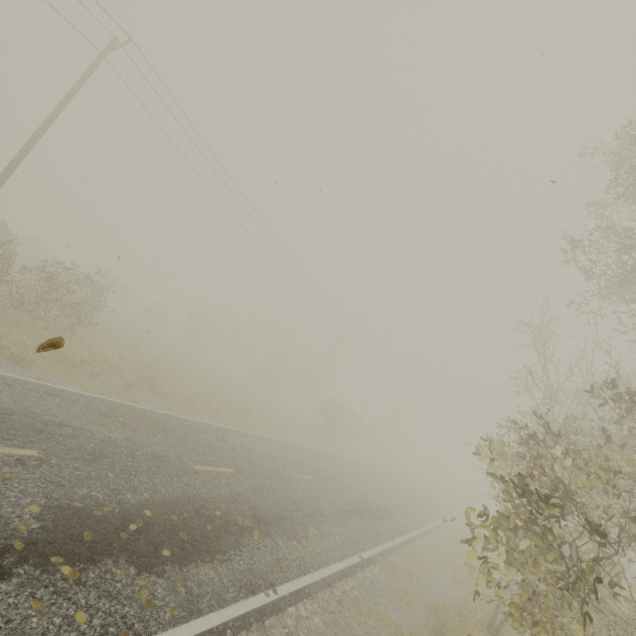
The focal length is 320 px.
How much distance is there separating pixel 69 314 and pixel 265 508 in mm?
11467

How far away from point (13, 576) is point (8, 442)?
2680 mm

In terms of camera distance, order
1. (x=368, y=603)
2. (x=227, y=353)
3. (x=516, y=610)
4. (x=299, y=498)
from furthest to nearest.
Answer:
1. (x=227, y=353)
2. (x=299, y=498)
3. (x=368, y=603)
4. (x=516, y=610)

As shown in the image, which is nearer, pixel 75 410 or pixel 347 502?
pixel 75 410

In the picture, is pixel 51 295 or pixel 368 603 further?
pixel 51 295

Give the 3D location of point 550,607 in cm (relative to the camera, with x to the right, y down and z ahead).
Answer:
(291, 364, 399)

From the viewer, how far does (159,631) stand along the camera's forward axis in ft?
12.7

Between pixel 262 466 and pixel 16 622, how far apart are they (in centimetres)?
829

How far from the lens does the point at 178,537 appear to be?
216 inches

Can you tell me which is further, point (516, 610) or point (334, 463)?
point (334, 463)

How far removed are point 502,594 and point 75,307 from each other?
18450 millimetres

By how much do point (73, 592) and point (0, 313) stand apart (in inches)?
483

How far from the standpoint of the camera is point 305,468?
13.9 metres

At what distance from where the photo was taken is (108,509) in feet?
16.9

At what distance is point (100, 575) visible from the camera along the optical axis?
4066 mm

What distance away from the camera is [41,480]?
4930mm

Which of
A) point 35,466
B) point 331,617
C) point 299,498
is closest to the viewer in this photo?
point 35,466

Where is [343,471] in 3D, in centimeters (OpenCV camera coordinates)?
(139, 844, 1748)

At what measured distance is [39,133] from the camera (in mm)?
12375

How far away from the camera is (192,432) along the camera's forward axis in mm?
10539

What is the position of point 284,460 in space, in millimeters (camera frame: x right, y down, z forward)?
(-1389, 5949, 13266)

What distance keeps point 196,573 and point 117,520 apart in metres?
1.50
